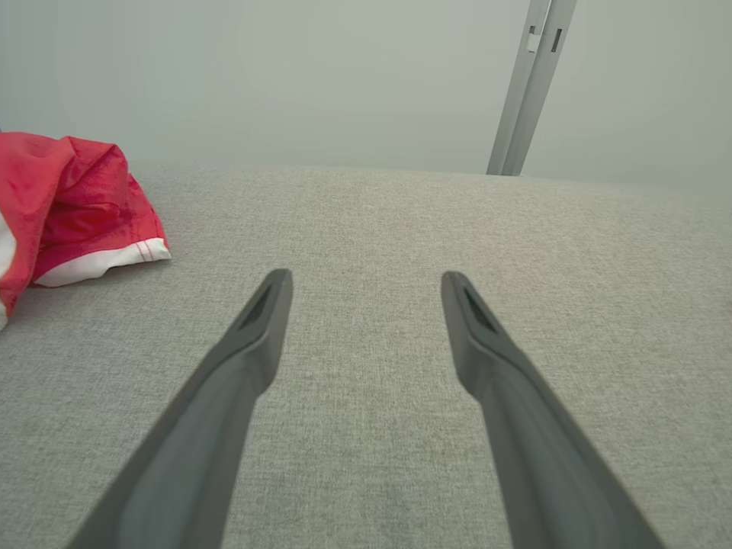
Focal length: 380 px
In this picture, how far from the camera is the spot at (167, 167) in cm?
~40.3 centimetres

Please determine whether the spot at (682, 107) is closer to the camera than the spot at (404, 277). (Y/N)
N

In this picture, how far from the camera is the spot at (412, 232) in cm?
~31.0 centimetres

